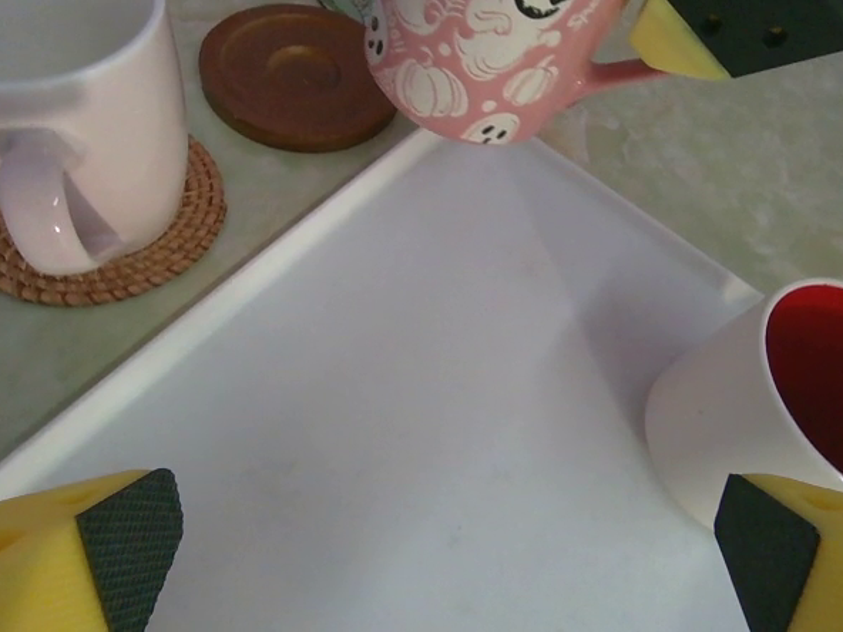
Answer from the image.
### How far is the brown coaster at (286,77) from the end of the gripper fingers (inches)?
approx 10.7 in

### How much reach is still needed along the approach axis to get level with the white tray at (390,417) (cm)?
It's 10.5 cm.

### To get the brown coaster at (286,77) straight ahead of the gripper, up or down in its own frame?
It's up in the gripper's frame.

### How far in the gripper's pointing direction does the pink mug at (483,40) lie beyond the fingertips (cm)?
It's 12.8 cm.

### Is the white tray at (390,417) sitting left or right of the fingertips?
I'd say left.

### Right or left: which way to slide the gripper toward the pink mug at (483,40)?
Right, no doubt.

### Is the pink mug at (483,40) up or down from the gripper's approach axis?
In the gripper's own frame, the vertical direction toward the pink mug at (483,40) is up.

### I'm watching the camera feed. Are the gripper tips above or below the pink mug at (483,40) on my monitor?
In the frame, the gripper tips are below the pink mug at (483,40).

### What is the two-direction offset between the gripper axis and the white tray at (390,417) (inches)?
The gripper should go 0.9 in left and 3.3 in down.

